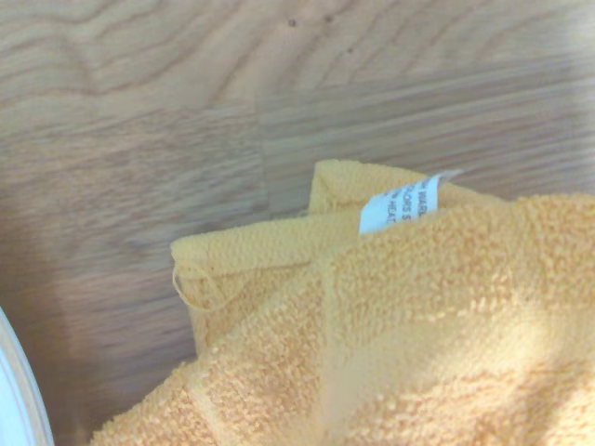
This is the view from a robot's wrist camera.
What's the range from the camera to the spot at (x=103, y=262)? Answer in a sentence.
The spot at (x=103, y=262) sits 18.7 cm from the camera.
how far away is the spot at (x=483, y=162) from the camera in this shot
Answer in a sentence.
The distance between the camera and the spot at (x=483, y=162) comes out to 18.4 cm.
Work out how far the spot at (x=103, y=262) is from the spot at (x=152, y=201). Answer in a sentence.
Measured in 3D, the distance from the spot at (x=103, y=262) to the spot at (x=152, y=201) is 2.6 cm.
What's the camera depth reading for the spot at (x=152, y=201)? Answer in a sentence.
The range from the camera to the spot at (x=152, y=201) is 18.6 cm.
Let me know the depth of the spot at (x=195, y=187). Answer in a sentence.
Looking through the camera, the spot at (x=195, y=187) is about 18.6 cm away.
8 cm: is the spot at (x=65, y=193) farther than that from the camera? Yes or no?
Yes
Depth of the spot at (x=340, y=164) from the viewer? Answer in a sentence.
The camera depth at the spot at (x=340, y=164) is 17.9 cm.
